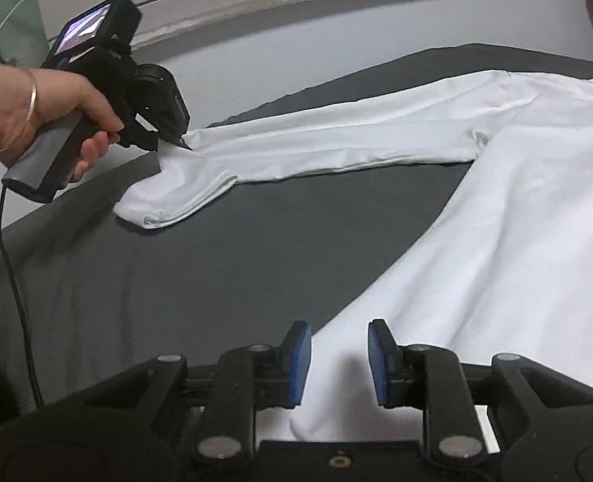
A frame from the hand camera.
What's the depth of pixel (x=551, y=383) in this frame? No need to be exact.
About 3 inches
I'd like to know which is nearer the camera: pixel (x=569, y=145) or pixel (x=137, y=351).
Pixel (x=137, y=351)
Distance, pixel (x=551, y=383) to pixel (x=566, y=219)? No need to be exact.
About 8 inches
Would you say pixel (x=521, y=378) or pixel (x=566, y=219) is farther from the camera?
Pixel (x=566, y=219)
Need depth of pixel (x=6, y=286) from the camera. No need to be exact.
About 13 inches
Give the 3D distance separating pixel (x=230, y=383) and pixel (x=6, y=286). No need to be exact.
About 14 inches
